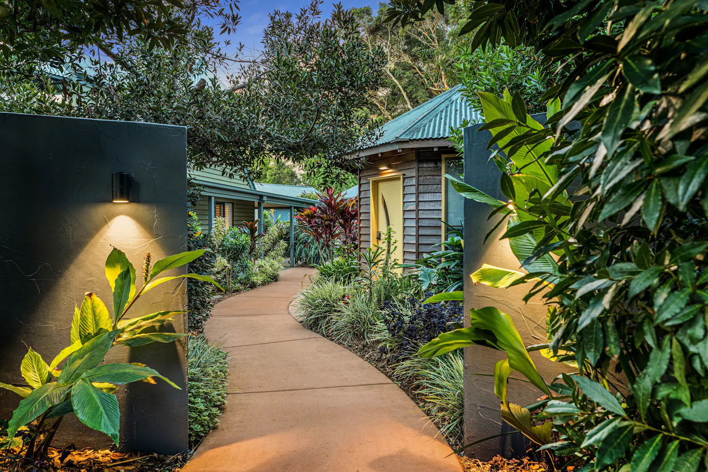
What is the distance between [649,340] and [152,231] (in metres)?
2.82

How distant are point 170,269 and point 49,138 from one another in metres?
1.16

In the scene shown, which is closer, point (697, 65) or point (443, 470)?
point (697, 65)

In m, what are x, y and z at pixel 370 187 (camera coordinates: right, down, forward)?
(0.35, -1.02, 8.30)

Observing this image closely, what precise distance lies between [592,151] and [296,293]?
27.0ft

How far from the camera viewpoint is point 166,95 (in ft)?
12.7

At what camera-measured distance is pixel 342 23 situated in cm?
423

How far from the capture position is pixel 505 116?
1.66 m

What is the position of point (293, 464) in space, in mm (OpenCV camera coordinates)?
(-415, 1551, 2662)

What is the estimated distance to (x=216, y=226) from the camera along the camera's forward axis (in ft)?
36.0

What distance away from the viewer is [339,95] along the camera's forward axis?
4.48 meters

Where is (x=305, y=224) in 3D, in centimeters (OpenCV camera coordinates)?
(-130, -31, 1052)

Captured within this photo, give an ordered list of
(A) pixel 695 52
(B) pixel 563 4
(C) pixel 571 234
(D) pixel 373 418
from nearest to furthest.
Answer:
(A) pixel 695 52
(C) pixel 571 234
(B) pixel 563 4
(D) pixel 373 418

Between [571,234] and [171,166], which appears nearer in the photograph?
[571,234]

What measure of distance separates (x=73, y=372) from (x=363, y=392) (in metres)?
2.56

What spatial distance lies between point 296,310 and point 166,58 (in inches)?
182

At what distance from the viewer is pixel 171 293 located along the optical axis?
9.19 ft

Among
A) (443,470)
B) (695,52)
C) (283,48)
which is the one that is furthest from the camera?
(283,48)

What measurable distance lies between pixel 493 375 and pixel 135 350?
2365 millimetres

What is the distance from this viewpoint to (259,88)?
183 inches

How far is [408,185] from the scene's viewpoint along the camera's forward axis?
7137 mm

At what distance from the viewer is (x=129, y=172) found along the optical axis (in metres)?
2.70

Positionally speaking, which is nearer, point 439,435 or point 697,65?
point 697,65
